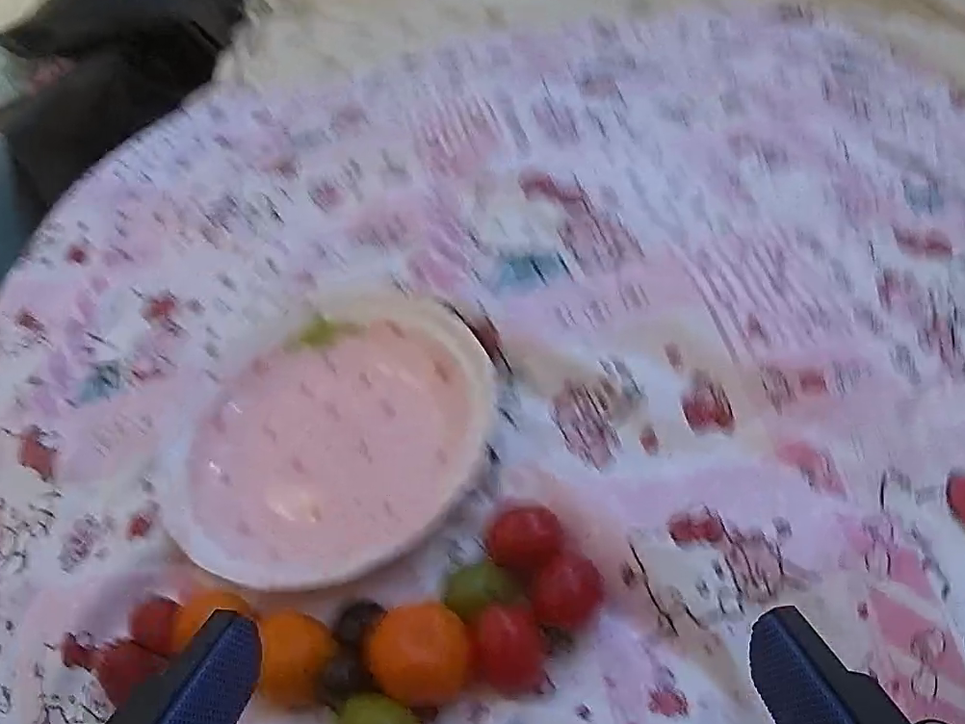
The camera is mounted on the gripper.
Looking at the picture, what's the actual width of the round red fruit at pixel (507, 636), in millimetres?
~28 millimetres

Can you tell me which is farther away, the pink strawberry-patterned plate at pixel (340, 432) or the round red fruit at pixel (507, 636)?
the pink strawberry-patterned plate

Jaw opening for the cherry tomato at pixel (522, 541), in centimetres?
~3.4 centimetres

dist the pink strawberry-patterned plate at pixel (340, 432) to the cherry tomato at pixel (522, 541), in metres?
~0.141 metres

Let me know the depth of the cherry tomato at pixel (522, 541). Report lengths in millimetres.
~251 millimetres

